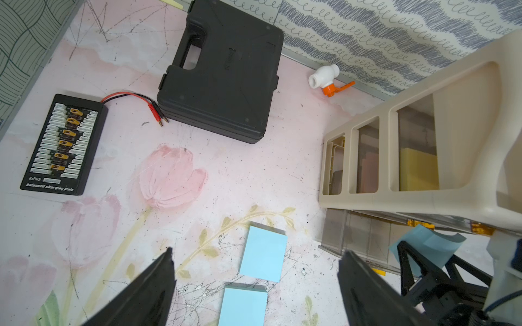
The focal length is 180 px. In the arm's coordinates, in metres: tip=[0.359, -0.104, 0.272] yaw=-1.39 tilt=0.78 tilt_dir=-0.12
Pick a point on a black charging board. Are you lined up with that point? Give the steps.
Black charging board: pixel (60, 162)
Where the gripper would land if lowered straight down: (217, 226)
Error right in the image ≈ -0.239 m
Error up in the image ≈ 0.093 m
Image right, in the arm's axes = (cos(yaw), sin(yaw)) = (cos(-1.39), sin(-1.39)) = (0.180, -0.984)
Image up, in the arm's axes = (-sin(yaw), cos(yaw)) = (0.984, 0.180)
Move = error right * image right + error up * image up = -0.239 * (0.180, -0.984) + 0.093 * (0.984, 0.180) = (0.048, 0.252) m
Target = tip + move = (0.359, -0.104) + (0.048, 0.252) = (0.407, 0.148) m
Distance to move = sqrt(0.048^2 + 0.252^2) = 0.257 m
Lined up (within 0.02 m)? 0.257 >= 0.02, so no
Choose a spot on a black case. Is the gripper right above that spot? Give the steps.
Black case: pixel (216, 96)
Where the gripper would land if lowered straight down: (217, 226)
Error right in the image ≈ -0.019 m
Error up in the image ≈ 0.201 m
Image right, in the arm's axes = (cos(yaw), sin(yaw)) = (cos(-1.39), sin(-1.39)) = (0.180, -0.984)
Image up, in the arm's axes = (-sin(yaw), cos(yaw)) = (0.984, 0.180)
Move = error right * image right + error up * image up = -0.019 * (0.180, -0.984) + 0.201 * (0.984, 0.180) = (0.194, 0.055) m
Target = tip + move = (0.359, -0.104) + (0.194, 0.055) = (0.553, -0.049) m
Distance to move = sqrt(0.194^2 + 0.055^2) = 0.202 m
Lined up (within 0.02 m)? 0.202 >= 0.02, so no
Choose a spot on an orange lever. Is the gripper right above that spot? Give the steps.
Orange lever: pixel (330, 90)
Where the gripper would land if lowered straight down: (217, 226)
Error right in the image ≈ 0.248 m
Error up in the image ≈ 0.287 m
Image right, in the arm's axes = (cos(yaw), sin(yaw)) = (cos(-1.39), sin(-1.39)) = (0.180, -0.984)
Image up, in the arm's axes = (-sin(yaw), cos(yaw)) = (0.984, 0.180)
Move = error right * image right + error up * image up = 0.248 * (0.180, -0.984) + 0.287 * (0.984, 0.180) = (0.327, -0.192) m
Target = tip + move = (0.359, -0.104) + (0.327, -0.192) = (0.686, -0.296) m
Distance to move = sqrt(0.327^2 + (-0.192)^2) = 0.379 m
Lined up (within 0.02 m)? 0.379 >= 0.02, so no
